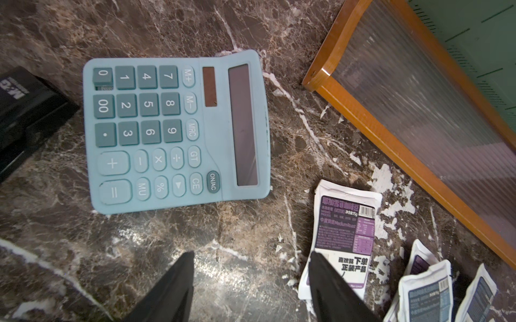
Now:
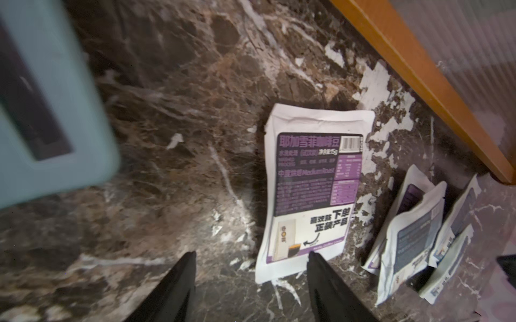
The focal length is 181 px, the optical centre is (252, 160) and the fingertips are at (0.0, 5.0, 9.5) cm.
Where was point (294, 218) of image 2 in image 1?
[328, 253]
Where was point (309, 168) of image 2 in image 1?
[339, 220]
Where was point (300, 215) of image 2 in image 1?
[331, 252]
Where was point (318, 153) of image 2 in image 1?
[345, 212]
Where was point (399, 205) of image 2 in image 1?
[409, 271]
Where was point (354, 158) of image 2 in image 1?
[369, 222]
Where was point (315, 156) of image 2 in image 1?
[343, 214]
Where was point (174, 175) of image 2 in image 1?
[264, 207]
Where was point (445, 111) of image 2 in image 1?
[446, 202]
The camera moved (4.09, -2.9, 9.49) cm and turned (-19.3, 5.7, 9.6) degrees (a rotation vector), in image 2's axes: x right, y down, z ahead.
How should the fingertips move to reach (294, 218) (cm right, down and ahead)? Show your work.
Match in image 1: (328, 253)
Lens distortion: small, but non-square pixels can throw off triangulation
Estimated depth ≈ 13.2 cm
Right of the camera ≈ 3.1 cm
Down from the camera ≈ 4.0 cm
From the fingertips = (right, down, depth) - fingertips = (3.1, 4.0, 13.2) - (0.0, 5.0, 9.5) = (3.1, -1.0, 3.7) cm
Between the fingers? no
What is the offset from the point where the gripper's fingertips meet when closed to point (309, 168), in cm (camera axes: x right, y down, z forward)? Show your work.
Match in image 1: (339, 220)
Lens distortion: small, but non-square pixels can throw off triangulation
Estimated depth ≈ 12.7 cm
Right of the camera = (x - centre x) * depth / focal length = (309 - 252) * 12.7 / 181 = 4.0 cm
Down from the camera = (y - centre y) * depth / focal length = (168 - 160) * 12.7 / 181 = 0.6 cm
From the fingertips = (right, down, depth) - fingertips = (4.0, 0.6, 12.7) - (0.0, 5.0, 9.5) = (4.0, -4.4, 3.2) cm
Between the fingers? no
